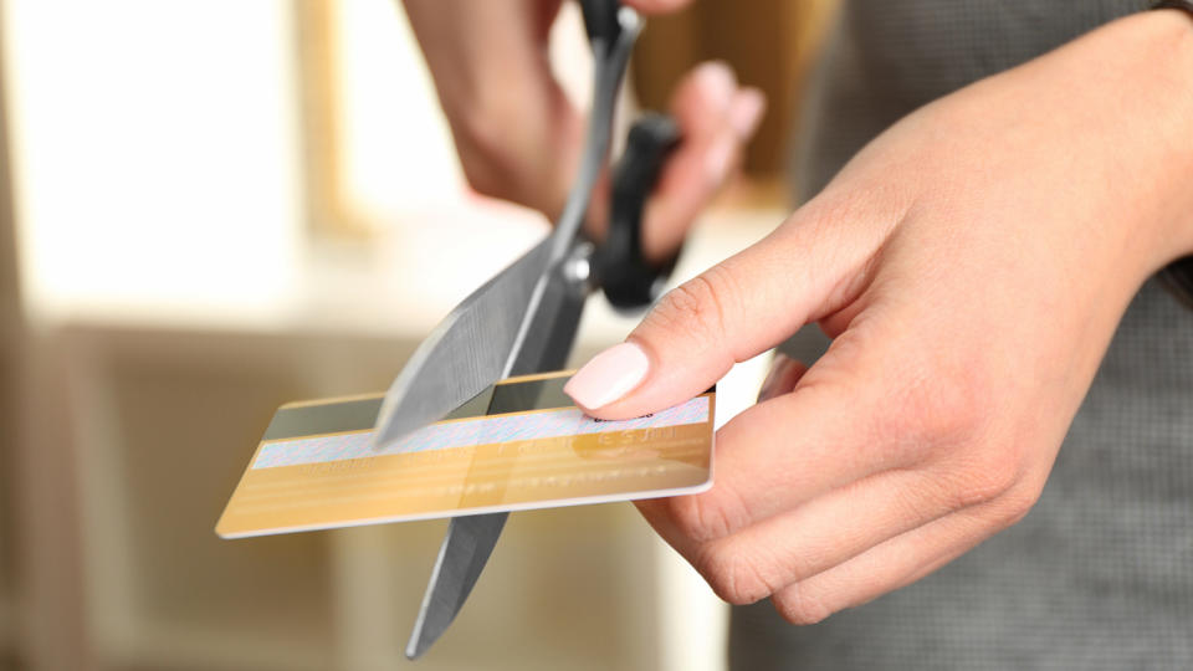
the scissors blade at <489, 527> width, estimated (millimeters): 19
the credit card at <465, 461> long side (millimeters): 80
the credit card at <465, 461> z distance from camera (millimeters): 306
lens-to-scissors blade at <489, 527> distance (millimeters): 325
